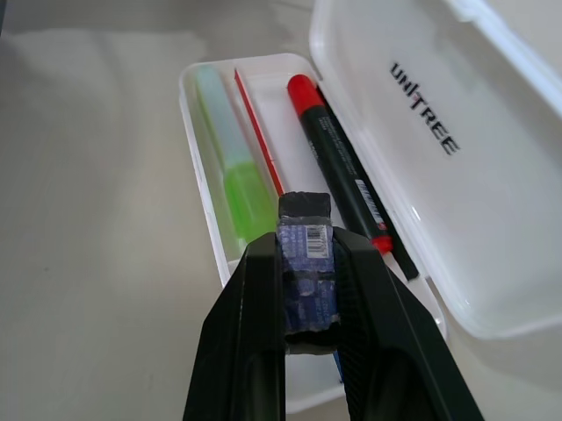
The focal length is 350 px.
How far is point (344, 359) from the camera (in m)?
0.076
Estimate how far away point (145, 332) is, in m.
0.152
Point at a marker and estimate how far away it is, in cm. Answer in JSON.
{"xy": [360, 212], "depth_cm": 17.1}
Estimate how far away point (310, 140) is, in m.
0.202
